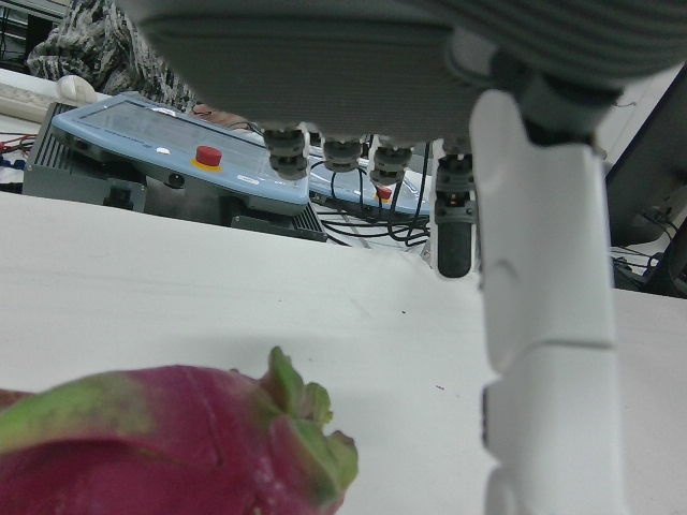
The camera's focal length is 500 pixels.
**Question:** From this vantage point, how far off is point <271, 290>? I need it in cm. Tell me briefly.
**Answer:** Judging by eye, point <271, 290> is 42.1 centimetres from the camera.

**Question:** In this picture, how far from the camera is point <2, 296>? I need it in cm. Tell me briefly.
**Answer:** The z-distance from the camera to point <2, 296> is 30.7 centimetres.

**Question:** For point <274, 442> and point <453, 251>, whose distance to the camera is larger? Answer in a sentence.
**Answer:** Checking point <274, 442> against point <453, 251>, the farther from the camera turns out to be point <453, 251>.

